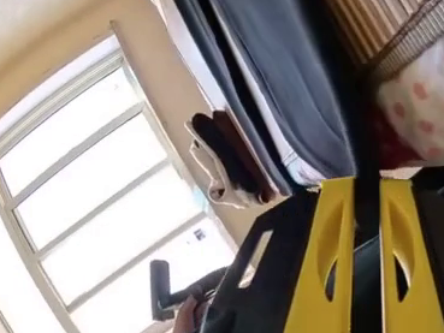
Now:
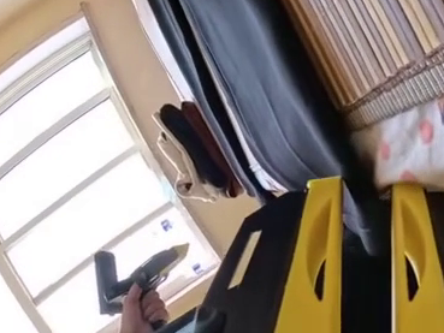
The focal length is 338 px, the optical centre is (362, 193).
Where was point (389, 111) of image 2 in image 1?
[415, 50]
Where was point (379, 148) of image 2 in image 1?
[413, 91]
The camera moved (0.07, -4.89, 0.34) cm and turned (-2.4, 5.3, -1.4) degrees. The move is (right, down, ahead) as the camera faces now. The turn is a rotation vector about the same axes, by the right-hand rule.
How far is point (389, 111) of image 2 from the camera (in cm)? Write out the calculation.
Match in image 1: (415, 50)
Lens distortion: too large to triangulate
Estimated depth ≈ 19.5 cm
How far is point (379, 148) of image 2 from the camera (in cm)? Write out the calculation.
Match in image 1: (413, 91)
Lens distortion: small
With the camera's turn undone = (413, 91) rotated by (2.4, -5.3, 1.4) degrees = (384, 77)
Parallax in y = 77 - 148 = -71 px
Pixels from centre = 77 - 193 = -116 px
Depth = (focal length * move down - pixels from centre * move ahead) / parallax = (338 * (-4.89) - (-116) * 0.34) / (-71) = (-1652.82 - (-39.44)) / (-71) = -1613.38 / (-71) = 22.7 cm
